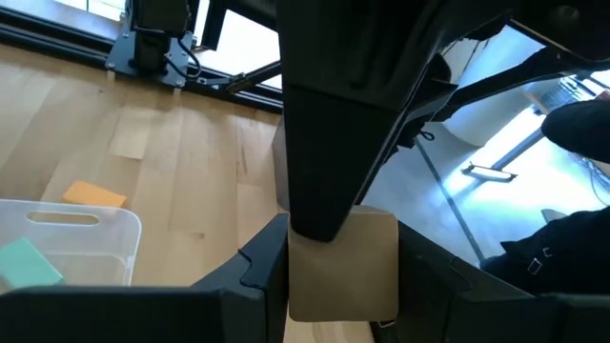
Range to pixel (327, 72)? 74 mm
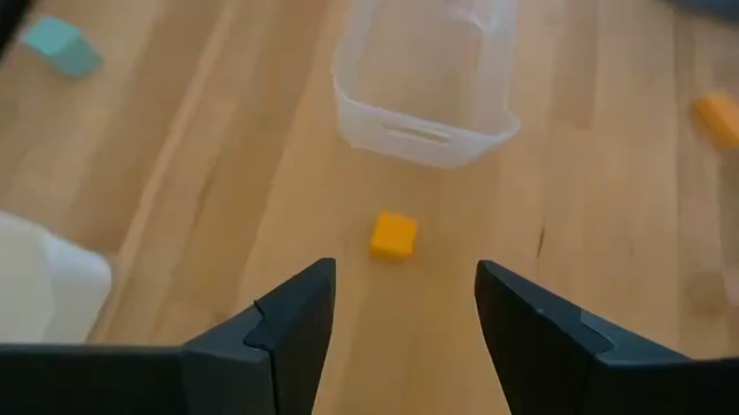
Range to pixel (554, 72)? 386 mm
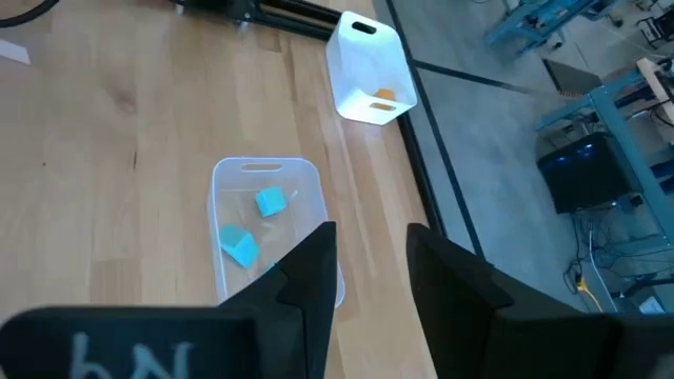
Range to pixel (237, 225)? 461 mm
